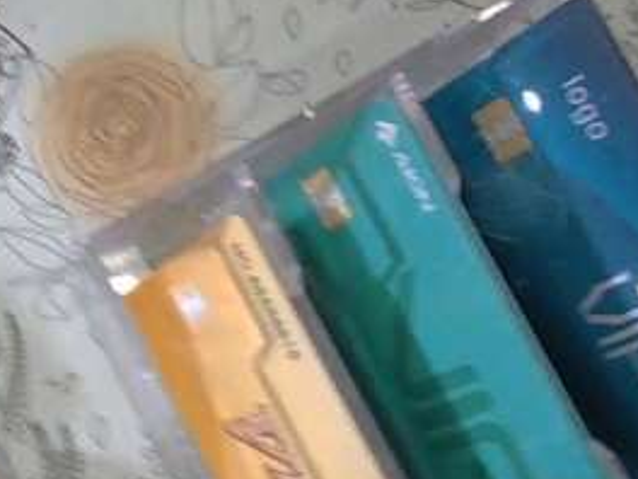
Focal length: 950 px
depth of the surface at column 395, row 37 225 millimetres
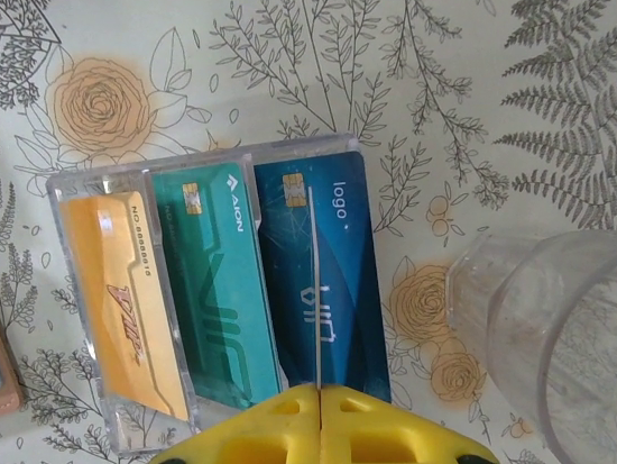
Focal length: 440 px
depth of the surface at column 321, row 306 150 millimetres
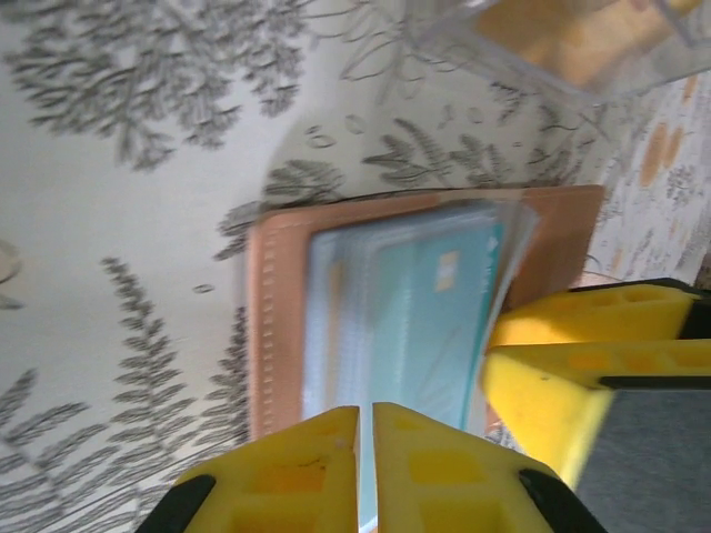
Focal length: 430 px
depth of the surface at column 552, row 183 178 millimetres
